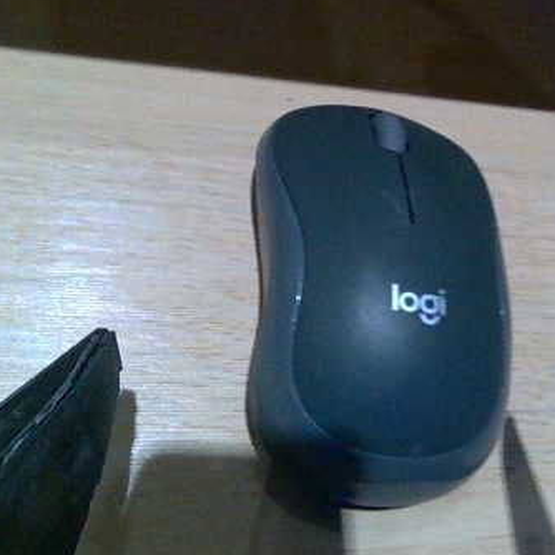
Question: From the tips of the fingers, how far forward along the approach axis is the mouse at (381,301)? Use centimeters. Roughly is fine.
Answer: 2 cm

